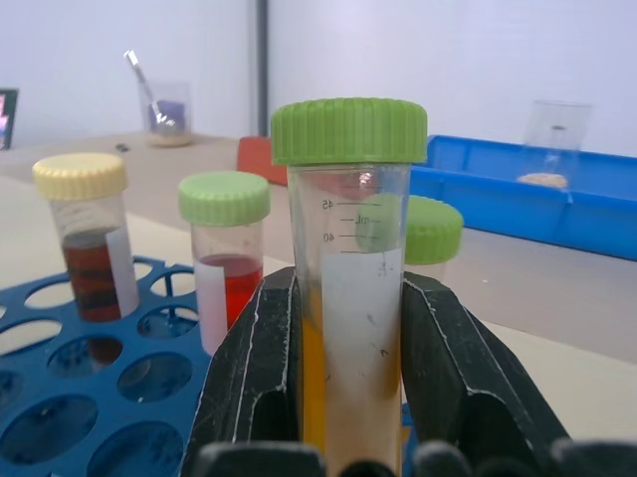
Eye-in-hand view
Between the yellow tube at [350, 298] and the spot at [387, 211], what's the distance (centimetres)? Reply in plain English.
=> The spot at [387, 211] lies at a distance from the yellow tube at [350, 298] of about 1.9 cm.
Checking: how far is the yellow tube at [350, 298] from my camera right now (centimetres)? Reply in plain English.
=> The range from the camera to the yellow tube at [350, 298] is 7.8 cm.
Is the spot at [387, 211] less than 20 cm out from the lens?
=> Yes
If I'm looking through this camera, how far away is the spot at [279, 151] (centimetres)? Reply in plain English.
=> Measured from the camera, the spot at [279, 151] is 7.9 cm away.
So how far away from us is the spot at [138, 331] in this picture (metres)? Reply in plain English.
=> The camera sees the spot at [138, 331] at a depth of 0.185 m.
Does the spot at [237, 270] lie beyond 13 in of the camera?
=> No
